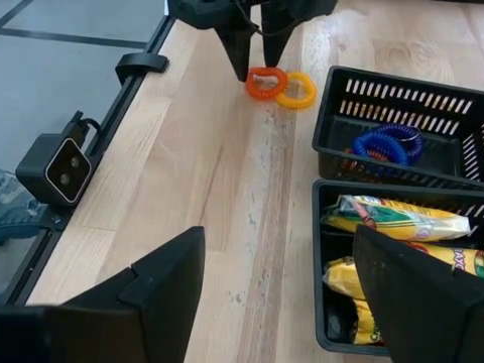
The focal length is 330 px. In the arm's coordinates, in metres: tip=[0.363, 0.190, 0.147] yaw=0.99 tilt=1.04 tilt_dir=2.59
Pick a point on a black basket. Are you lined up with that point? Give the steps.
Black basket: at (468, 160)
Spot straight below the gripper: (270, 343)
Offset right in the picture ≈ 0.191 m
Offset up in the picture ≈ 0.152 m
Picture right, in the arm's axes = (cos(yaw), sin(yaw)) = (cos(0.99), sin(0.99)) = (0.549, 0.836)
Picture up, in the arm's axes = (-sin(yaw), cos(yaw)) = (-0.836, 0.549)
Move = offset right * picture right + offset up * picture up = 0.191 * (0.549, 0.836) + 0.152 * (-0.836, 0.549) = (-0.022, 0.243) m
New position = tip + move = (0.363, 0.190) + (-0.022, 0.243) = (0.341, 0.433) m
Length of the move = sqrt((-0.022)^2 + 0.243^2) = 0.244 m
Lined up (within 0.02 m)? 0.244 >= 0.02, so no
